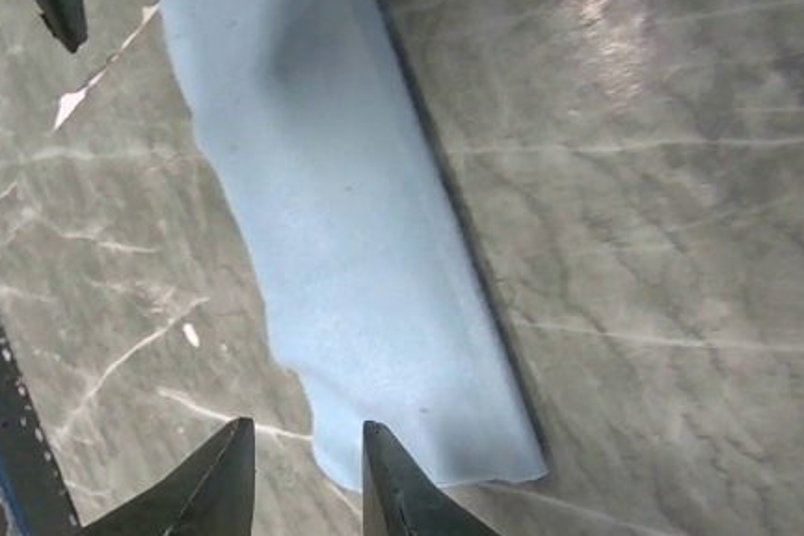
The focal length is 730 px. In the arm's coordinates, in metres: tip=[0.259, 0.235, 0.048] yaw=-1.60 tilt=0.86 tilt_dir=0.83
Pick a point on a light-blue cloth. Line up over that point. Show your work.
Light-blue cloth: at (287, 71)
Spot straight below the gripper: (402, 382)
Gap right in the image ≈ -0.037 m
Gap up in the image ≈ 0.069 m
Image right, in the arm's axes = (cos(yaw), sin(yaw)) = (cos(-1.60), sin(-1.60)) = (-0.029, -1.000)
Image up, in the arm's axes = (-sin(yaw), cos(yaw)) = (1.000, -0.029)
Move = gap right · image right + gap up · image up = -0.037 · (-0.029, -1.000) + 0.069 · (1.000, -0.029) = (0.070, 0.035) m
New position = tip + move = (0.259, 0.235) + (0.070, 0.035) = (0.329, 0.270) m
Length of the move = √(0.070² + 0.035²) = 0.078 m
Lined up already (within 0.02 m)? 0.078 ≥ 0.02, so no
